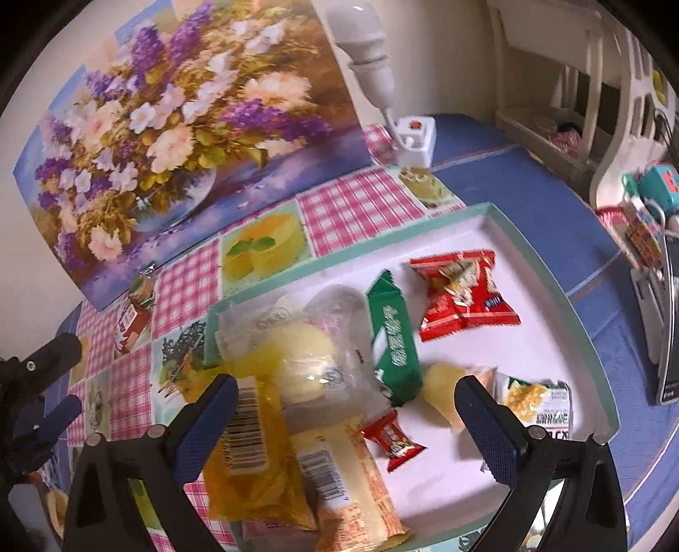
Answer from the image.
From where this photo was taken, how far away is the spot at pixel 464,374 (centimetres)?
14.2 centimetres

depth of the spot at pixel 248,434
Report lengths in centimetres.
11.0 centimetres

how far is the spot at pixel 314,469 from the spot at pixel 424,243 in real life
Report lengths in centimetres.
20.6 centimetres

The spot at pixel 194,205 vs the spot at pixel 424,243: how much deeper into the scene is the first (centimetres)?
7.6 centimetres

The spot at pixel 314,469 further away than the spot at pixel 266,194?
No

